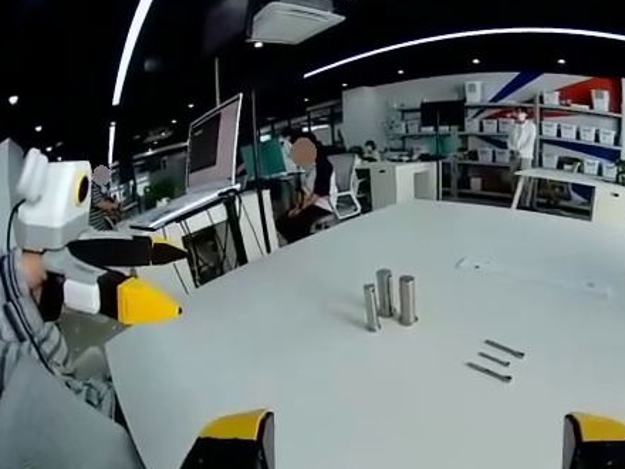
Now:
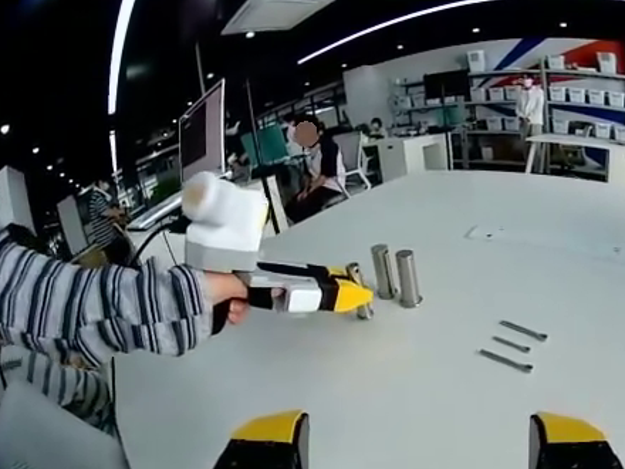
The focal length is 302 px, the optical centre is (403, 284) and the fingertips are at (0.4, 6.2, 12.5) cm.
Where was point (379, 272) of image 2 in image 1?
[382, 293]
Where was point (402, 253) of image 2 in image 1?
[405, 278]
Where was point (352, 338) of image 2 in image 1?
[358, 348]
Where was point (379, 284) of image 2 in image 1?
[381, 304]
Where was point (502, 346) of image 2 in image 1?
[486, 360]
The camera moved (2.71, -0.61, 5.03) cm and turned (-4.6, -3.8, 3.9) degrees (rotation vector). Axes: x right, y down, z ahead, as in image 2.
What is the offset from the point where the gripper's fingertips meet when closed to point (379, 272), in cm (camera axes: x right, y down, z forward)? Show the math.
Match in image 1: (382, 293)
Lens distortion: small
Corrected for the turn = (382, 293) rotated by (4.6, 3.8, -3.9) degrees = (402, 269)
Shift in x = 402 − 379 = 23 px
Pixels from centre = 402 − 403 = -1 px
Depth = (focal length × move right − pixels from centre × move ahead) / shift = (302 × 2.71 − (-1) × 5.03) / 23 = (818.42 − (-5.03)) / 23 = 823.45 / 23 = 35.8 cm
Right of the camera = (x − centre x) × depth / focal length = (379 − 403) × 35.8 / 302 = -2.8 cm
Down from the camera = (y − centre y) × depth / focal length = (272 − 284) × 35.8 / 302 = -1.4 cm
From the fingertips = (right, down, depth) − fingertips = (-2.8, -1.4, 35.8) − (0.4, 6.2, 12.5) = (-3.2, -7.6, 23.3) cm
Between the fingers? no
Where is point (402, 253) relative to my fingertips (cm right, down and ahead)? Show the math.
Match in image 1: (405, 278)
Lens distortion: small
Corrected for the turn = (405, 278) rotated by (4.6, 3.8, -3.9) degrees = (424, 253)
Shift in x = 424 − 402 = 22 px
Pixels from centre = 424 − 403 = 21 px
Depth = (focal length × move right − pixels from centre × move ahead) / shift = (302 × 2.71 − 21 × 5.03) / 22 = (818.42 − 105.63) / 22 = 712.79 / 22 = 32.4 cm
Right of the camera = (x − centre x) × depth / focal length = (402 − 403) × 32.4 / 302 = -0.1 cm
Down from the camera = (y − centre y) × depth / focal length = (253 − 284) × 32.4 / 302 = -3.3 cm
From the fingertips = (right, down, depth) − fingertips = (-0.1, -3.3, 32.4) − (0.4, 6.2, 12.5) = (-0.5, -9.5, 19.9) cm
Between the fingers? no
